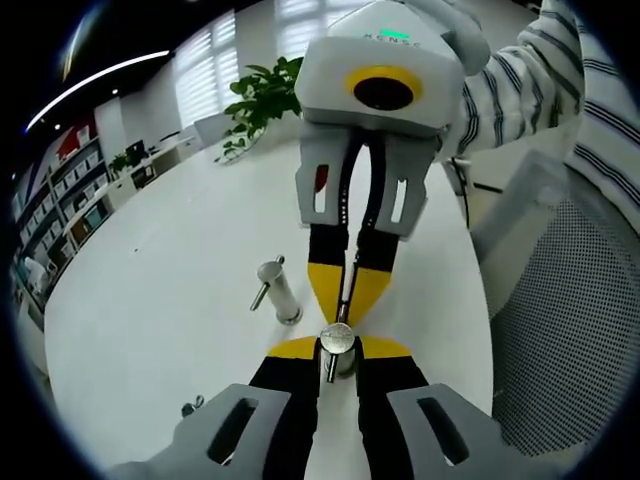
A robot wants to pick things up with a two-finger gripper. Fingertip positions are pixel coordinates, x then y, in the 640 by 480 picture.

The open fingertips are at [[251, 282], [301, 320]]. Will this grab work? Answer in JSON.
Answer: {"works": true}

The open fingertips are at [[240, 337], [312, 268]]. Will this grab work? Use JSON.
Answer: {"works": true}

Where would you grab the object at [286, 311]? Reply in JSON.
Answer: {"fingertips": [[249, 342], [298, 263]]}

